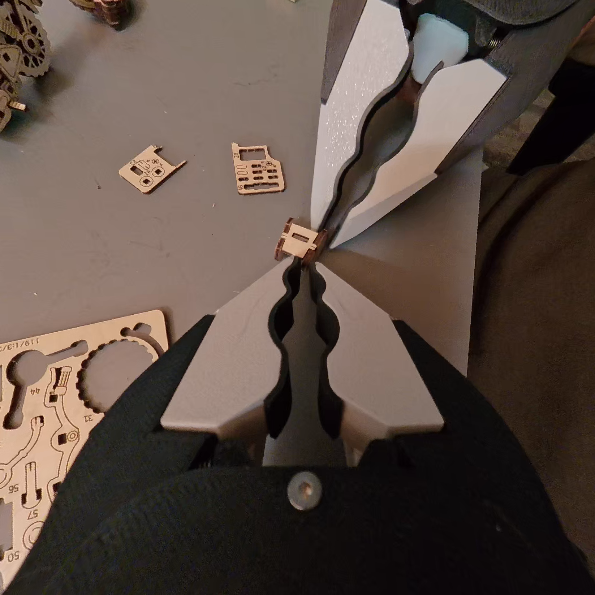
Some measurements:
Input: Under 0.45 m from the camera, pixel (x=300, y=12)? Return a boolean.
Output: True
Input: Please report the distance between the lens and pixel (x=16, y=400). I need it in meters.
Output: 0.137
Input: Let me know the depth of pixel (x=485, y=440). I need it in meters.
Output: 0.061
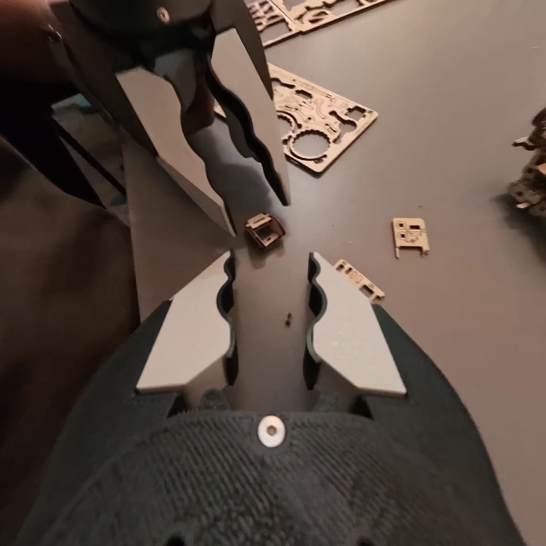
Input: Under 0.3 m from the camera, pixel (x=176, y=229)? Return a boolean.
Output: True
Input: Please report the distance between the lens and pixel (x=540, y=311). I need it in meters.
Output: 0.144
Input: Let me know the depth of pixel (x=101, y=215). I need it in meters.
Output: 0.207
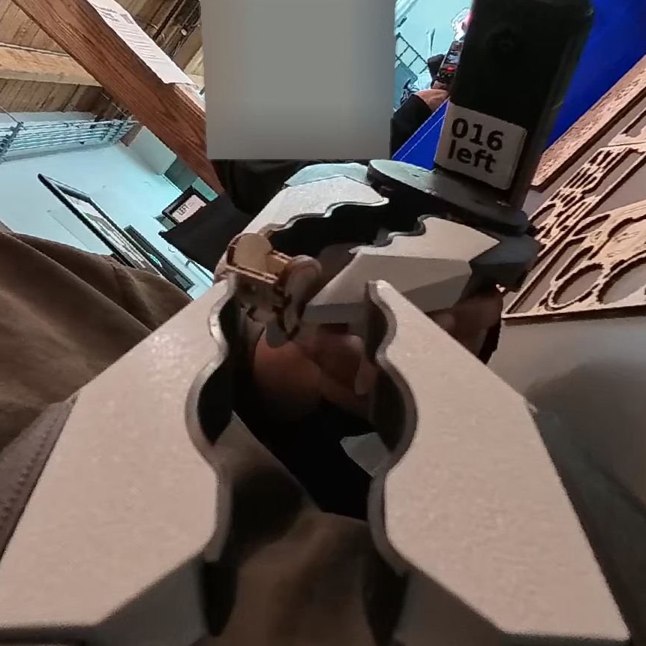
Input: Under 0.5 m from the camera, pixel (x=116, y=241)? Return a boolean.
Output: False
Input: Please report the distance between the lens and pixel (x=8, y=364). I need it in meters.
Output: 0.298
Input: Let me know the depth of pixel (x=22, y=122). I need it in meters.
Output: 4.564
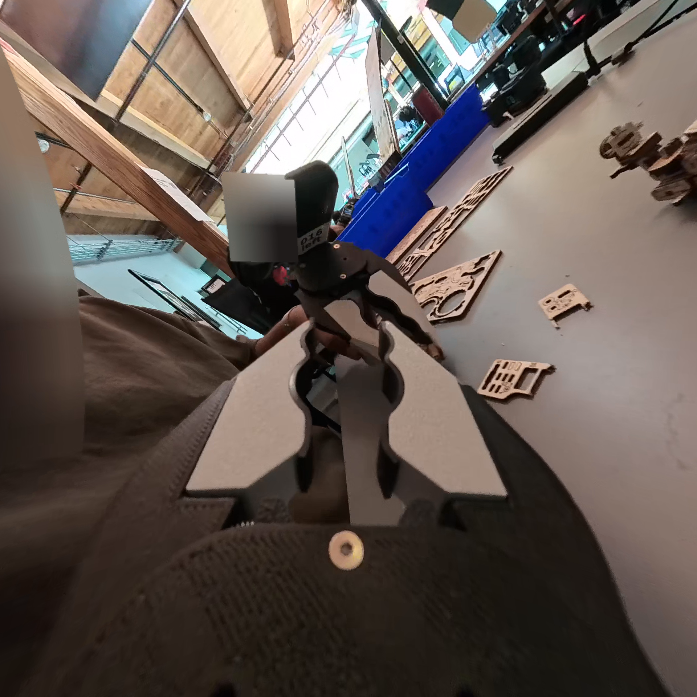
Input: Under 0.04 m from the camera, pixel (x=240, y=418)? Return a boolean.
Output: False
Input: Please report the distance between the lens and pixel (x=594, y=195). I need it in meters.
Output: 0.240
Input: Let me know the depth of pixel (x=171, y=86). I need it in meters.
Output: 3.603
